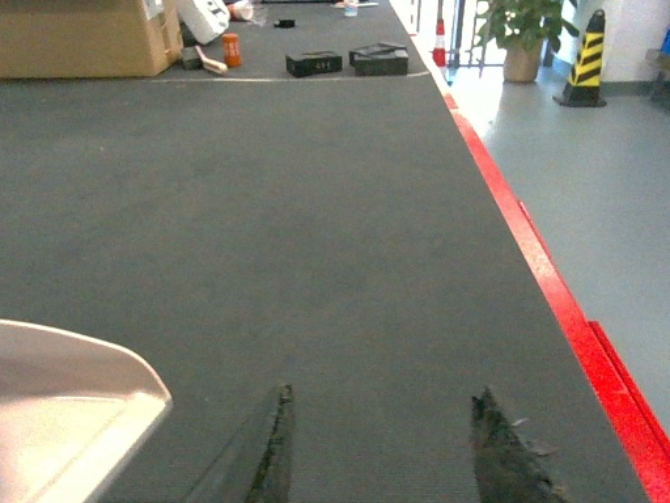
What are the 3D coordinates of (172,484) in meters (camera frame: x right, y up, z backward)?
(-0.112, -0.160, -0.346)

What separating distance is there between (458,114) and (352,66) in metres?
0.529

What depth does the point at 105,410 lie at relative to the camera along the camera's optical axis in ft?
0.939

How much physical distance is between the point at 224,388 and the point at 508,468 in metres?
0.384

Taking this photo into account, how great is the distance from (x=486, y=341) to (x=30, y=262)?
529 millimetres

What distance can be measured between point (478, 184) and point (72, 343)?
0.645 metres

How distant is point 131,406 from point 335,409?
0.566 feet

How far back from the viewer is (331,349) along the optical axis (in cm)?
47.5

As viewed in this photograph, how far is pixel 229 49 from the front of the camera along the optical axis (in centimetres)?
149.0

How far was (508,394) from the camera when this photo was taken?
42.1cm

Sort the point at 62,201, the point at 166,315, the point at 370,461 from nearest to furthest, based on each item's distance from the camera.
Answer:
the point at 370,461, the point at 166,315, the point at 62,201

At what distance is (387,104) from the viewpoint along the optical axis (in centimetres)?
115.5

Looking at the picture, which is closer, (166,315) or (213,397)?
(213,397)

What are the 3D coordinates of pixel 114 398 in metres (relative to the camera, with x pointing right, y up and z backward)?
(-0.127, -0.085, -0.293)

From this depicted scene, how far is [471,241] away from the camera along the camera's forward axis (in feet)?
2.136

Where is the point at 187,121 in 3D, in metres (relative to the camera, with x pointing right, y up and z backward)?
(-0.303, 0.267, -1.092)

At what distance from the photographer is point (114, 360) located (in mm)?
293

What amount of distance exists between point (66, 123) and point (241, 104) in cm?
36.8

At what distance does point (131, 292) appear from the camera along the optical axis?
56.1 cm

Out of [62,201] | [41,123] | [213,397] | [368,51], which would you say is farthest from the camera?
[368,51]

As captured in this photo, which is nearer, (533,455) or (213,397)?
(533,455)

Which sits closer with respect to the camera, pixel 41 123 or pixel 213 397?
pixel 213 397

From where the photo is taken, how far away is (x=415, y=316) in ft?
1.697
